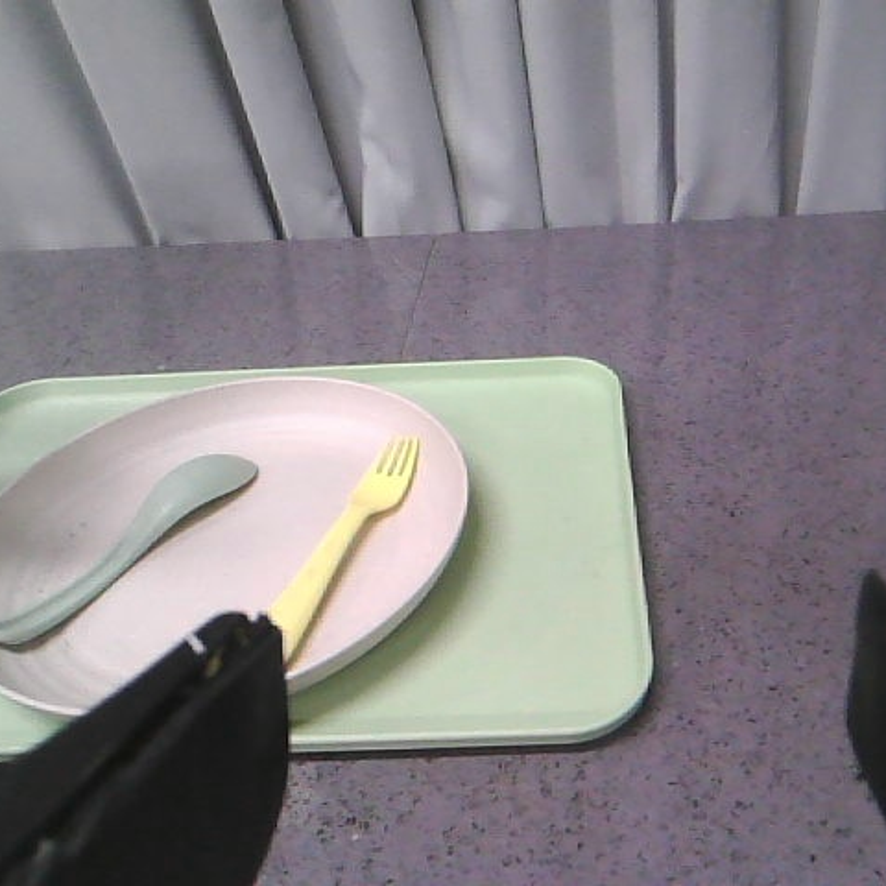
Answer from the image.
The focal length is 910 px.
[request] On which side of the grey-green spoon at column 205, row 478, right or left as the camera sees it, should a brace go so it doesn't tip when the gripper pulls it sideways?
[reply] right
[request] If the pale yellow fork at column 383, row 488 tows the grey-green spoon at column 205, row 478 behind it, which way is the pair heading in the image, right or left?
[reply] right
